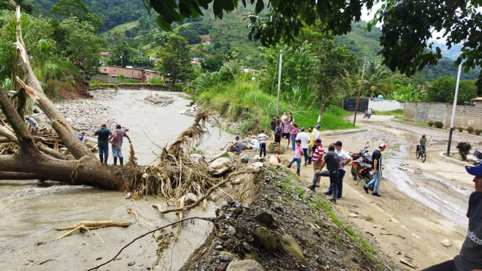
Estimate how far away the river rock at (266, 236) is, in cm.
362.7
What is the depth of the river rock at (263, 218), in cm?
411.7
